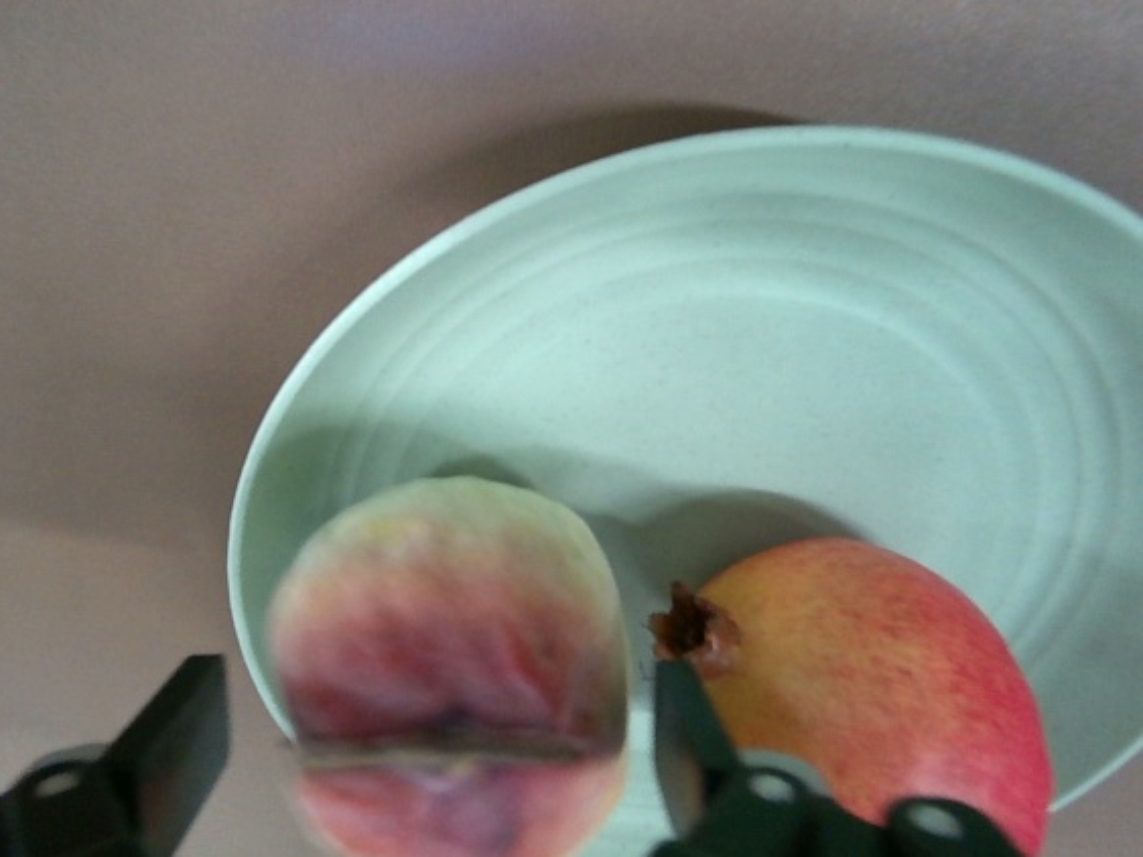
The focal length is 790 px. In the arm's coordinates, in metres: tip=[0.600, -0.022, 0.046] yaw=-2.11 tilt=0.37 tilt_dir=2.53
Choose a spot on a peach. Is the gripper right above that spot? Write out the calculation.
Peach: pixel (449, 669)
Where the gripper would land: (446, 683)
Error right in the image ≈ 0.002 m
Error up in the image ≈ 0.020 m
Image right, in the arm's axes = (cos(yaw), sin(yaw)) = (cos(-2.11), sin(-2.11)) = (-0.513, -0.858)
Image up, in the arm's axes = (-sin(yaw), cos(yaw)) = (0.858, -0.513)
Move = error right * image right + error up * image up = 0.002 * (-0.513, -0.858) + 0.020 * (0.858, -0.513) = (0.016, -0.012) m
Goal = tip + move = (0.600, -0.022) + (0.016, -0.012) = (0.616, -0.034) m
Length of the move = sqrt(0.016^2 + (-0.012)^2) = 0.02000 m
Lined up (within 0.02 m)? 0.02000 >= 0.02, so no
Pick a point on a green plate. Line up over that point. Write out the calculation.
Green plate: pixel (819, 313)
Where the gripper would land: (446, 683)
Error right in the image ≈ 0.080 m
Error up in the image ≈ 0.067 m
Image right, in the arm's axes = (cos(yaw), sin(yaw)) = (cos(-2.11), sin(-2.11)) = (-0.513, -0.858)
Image up, in the arm's axes = (-sin(yaw), cos(yaw)) = (0.858, -0.513)
Move = error right * image right + error up * image up = 0.080 * (-0.513, -0.858) + 0.067 * (0.858, -0.513) = (0.016, -0.103) m
Goal = tip + move = (0.600, -0.022) + (0.016, -0.103) = (0.616, -0.125) m
Length of the move = sqrt(0.016^2 + (-0.103)^2) = 0.104 m
Lined up before moving (within 0.02 m)? 0.104 >= 0.02, so no
